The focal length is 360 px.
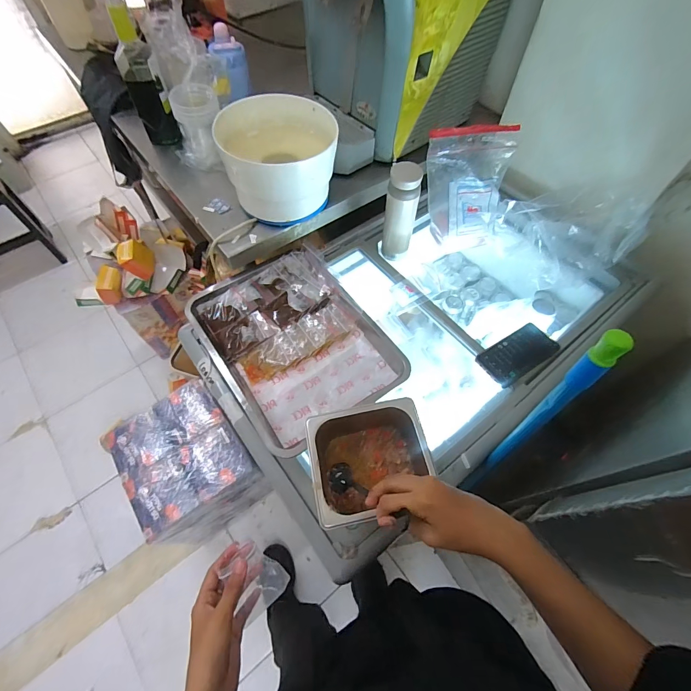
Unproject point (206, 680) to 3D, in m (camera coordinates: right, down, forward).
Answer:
(-0.125, 0.302, 0.324)

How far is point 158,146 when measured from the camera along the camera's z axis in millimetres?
871

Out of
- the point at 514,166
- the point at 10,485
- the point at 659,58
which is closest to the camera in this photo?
the point at 659,58

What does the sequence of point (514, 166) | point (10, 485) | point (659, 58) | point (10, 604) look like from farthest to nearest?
point (10, 485), point (10, 604), point (514, 166), point (659, 58)

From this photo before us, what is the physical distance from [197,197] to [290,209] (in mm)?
288

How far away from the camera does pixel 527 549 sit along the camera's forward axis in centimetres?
31.4

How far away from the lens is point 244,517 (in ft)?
4.367

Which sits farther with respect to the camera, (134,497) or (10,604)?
(10,604)

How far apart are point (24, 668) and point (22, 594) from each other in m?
0.215

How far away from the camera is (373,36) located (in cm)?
67.8

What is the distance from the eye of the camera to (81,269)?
2.018 metres

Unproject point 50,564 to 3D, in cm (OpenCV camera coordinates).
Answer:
(-104.4, 77.6, 127.1)

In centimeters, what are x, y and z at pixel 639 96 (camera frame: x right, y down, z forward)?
(58.5, -49.7, 71.5)

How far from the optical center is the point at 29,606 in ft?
3.992

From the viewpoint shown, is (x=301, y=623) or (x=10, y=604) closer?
(x=301, y=623)

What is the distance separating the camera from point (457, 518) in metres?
0.326

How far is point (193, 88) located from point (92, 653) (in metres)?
1.633

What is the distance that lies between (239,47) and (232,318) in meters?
0.643

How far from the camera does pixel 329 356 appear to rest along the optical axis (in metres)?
0.722

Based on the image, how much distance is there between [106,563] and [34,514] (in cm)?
49.6

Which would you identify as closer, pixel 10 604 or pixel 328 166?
pixel 328 166

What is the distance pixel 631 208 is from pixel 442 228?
37.0cm

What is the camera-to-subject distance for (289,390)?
0.674m
